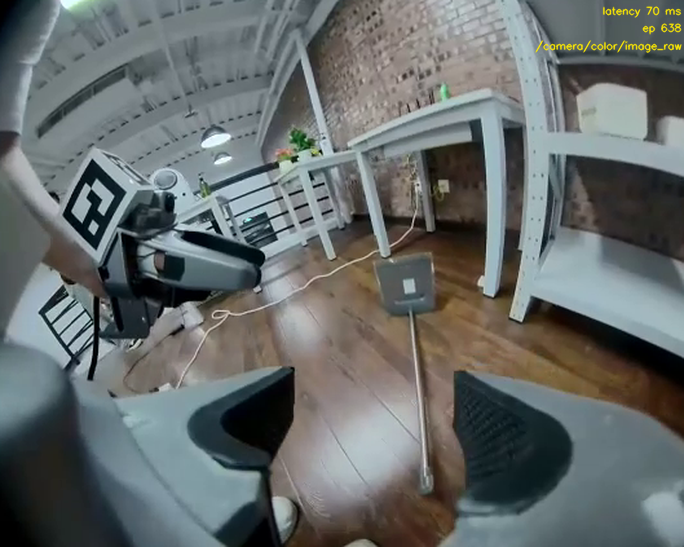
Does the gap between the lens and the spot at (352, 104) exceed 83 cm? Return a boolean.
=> True
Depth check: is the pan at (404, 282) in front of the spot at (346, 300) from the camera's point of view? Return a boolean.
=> True
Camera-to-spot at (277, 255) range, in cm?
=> 221.2 cm.
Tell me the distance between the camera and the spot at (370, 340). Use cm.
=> 71.5 cm.
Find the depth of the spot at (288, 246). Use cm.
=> 234.9 cm.
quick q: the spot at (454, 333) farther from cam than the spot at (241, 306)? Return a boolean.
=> False
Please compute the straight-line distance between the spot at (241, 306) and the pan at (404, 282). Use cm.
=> 116.9 cm.
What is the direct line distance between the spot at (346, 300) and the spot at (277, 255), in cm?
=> 146.2 cm.
